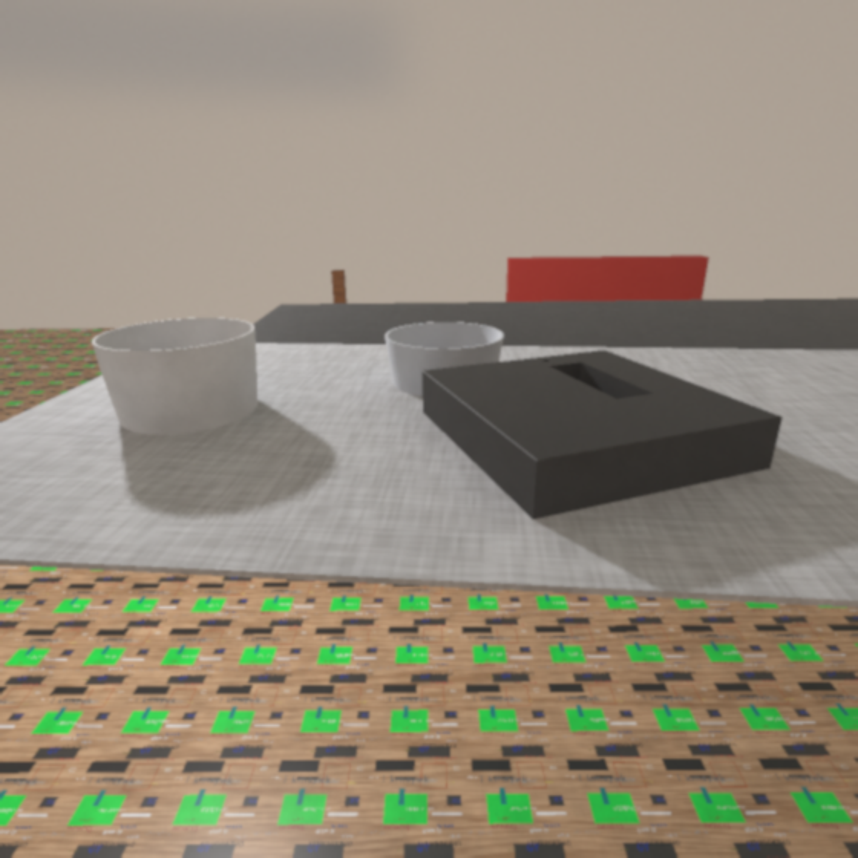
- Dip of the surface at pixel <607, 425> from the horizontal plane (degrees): 0 deg
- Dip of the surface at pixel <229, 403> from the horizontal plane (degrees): 84 deg
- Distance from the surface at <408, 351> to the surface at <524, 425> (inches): 5.4 inches
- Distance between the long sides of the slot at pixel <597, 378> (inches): 0.9 inches
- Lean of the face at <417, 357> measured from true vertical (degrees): 7 deg
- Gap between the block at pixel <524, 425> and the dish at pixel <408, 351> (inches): 0.6 inches
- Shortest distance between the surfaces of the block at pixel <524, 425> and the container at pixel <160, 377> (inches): 4.2 inches
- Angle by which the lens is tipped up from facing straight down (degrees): 68 deg
